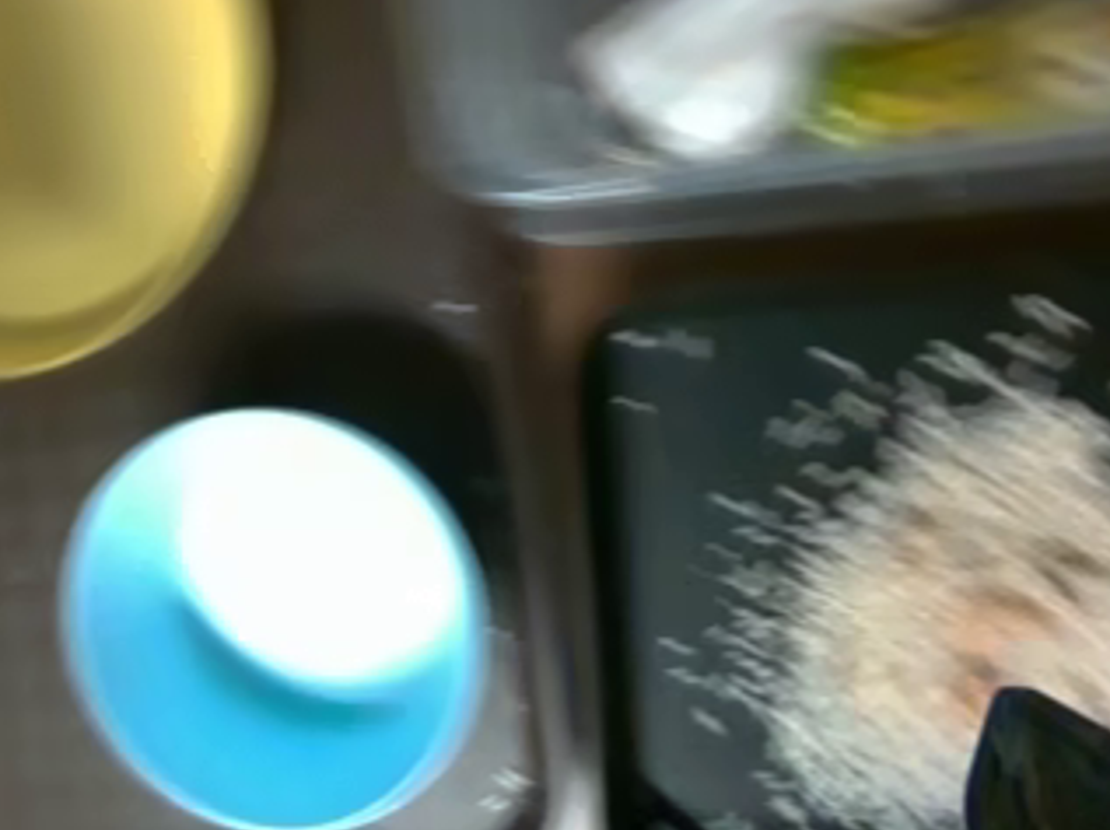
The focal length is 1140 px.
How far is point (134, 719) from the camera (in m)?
0.333
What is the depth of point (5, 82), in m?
0.376
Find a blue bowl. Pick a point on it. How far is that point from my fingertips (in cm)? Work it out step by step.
Where the fingertips would meet: at (393, 787), depth: about 9.5 cm
Blue bowl: at (285, 744), depth: about 34.6 cm
Forward = object depth - fingertip depth = 34.6 - 9.5 = 25.1 cm
Right of the fingertips: about -3.4 cm
Down from the fingertips: about 7.9 cm
Straight-line distance = sqrt(forward^2 + right^2 + down^2) = sqrt(25.1^2 + (-3.4)^2 + 7.9^2) = 26.5 cm
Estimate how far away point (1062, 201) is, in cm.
29.7
